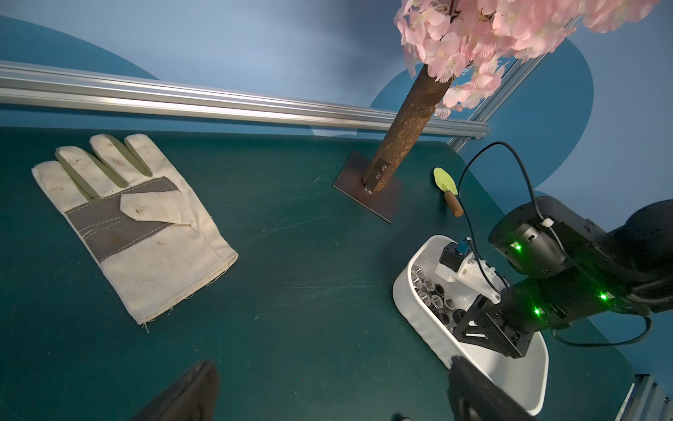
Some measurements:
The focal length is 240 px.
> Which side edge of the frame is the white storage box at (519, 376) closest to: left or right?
right
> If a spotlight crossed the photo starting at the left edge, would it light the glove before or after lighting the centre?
before
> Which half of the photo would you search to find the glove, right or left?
left
